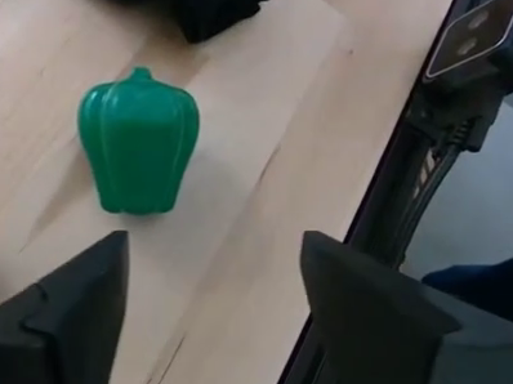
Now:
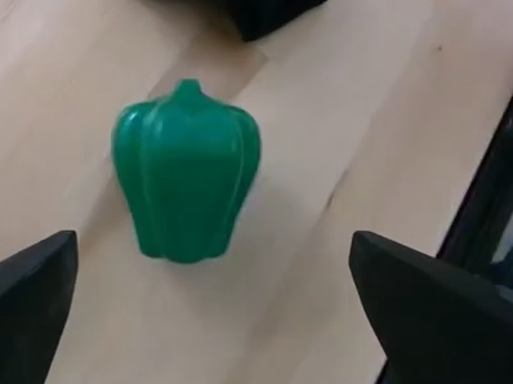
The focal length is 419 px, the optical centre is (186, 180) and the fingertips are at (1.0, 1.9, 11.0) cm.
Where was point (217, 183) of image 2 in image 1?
[162, 147]
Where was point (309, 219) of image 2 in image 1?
[246, 189]
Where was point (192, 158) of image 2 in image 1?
[141, 124]
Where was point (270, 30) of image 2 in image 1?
[209, 34]
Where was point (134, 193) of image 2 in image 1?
[97, 157]
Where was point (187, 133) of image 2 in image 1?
[137, 105]
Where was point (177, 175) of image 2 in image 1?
[130, 139]
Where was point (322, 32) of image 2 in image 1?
[255, 39]
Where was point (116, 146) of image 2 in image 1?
[81, 120]
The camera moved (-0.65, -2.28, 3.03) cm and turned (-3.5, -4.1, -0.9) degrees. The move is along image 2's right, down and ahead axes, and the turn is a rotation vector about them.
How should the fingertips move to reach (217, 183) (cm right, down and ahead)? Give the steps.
Match in image 1: (162, 147)
Lens distortion: small
With the camera's turn undone = (162, 147) rotated by (3.5, 4.1, 0.9) degrees = (193, 121)
Shift in y = 121 - 183 = -62 px
Pixels from centre = 121 - 180 = -59 px
Depth = (focal length * move down - pixels from centre * move ahead) / shift = (419 * (-2.28) - (-59) * 3.03) / (-62) = (-955.32 - (-178.77)) / (-62) = -776.55 / (-62) = 12.5 cm
Right of the camera = (x - centre x) * depth / focal length = (217 - 186) * 12.5 / 419 = 0.9 cm
Down from the camera = (y - centre y) * depth / focal length = (183 - 180) * 12.5 / 419 = 0.1 cm
From the fingertips = (right, down, depth) - fingertips = (0.9, 0.1, 12.5) - (1.0, 1.9, 11.0) = (-0.1, -1.8, 1.5) cm
Between the fingers? no
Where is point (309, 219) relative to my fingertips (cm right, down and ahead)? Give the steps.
Match in image 1: (246, 189)
Lens distortion: small
With the camera's turn undone = (246, 189) rotated by (3.5, 4.1, 0.9) degrees = (277, 165)
Shift in y = 165 - 219 = -54 px
Pixels from centre = 165 - 180 = -15 px
Depth = (focal length * move down - pixels from centre * move ahead) / shift = (419 * (-2.28) - (-15) * 3.03) / (-54) = (-955.32 - (-45.45)) / (-54) = -909.87 / (-54) = 16.8 cm
Right of the camera = (x - centre x) * depth / focal length = (309 - 186) * 16.8 / 419 = 4.9 cm
Down from the camera = (y - centre y) * depth / focal length = (219 - 180) * 16.8 / 419 = 1.6 cm
From the fingertips = (right, down, depth) - fingertips = (4.9, 1.6, 16.8) - (1.0, 1.9, 11.0) = (3.9, -0.3, 5.8) cm
Between the fingers? no
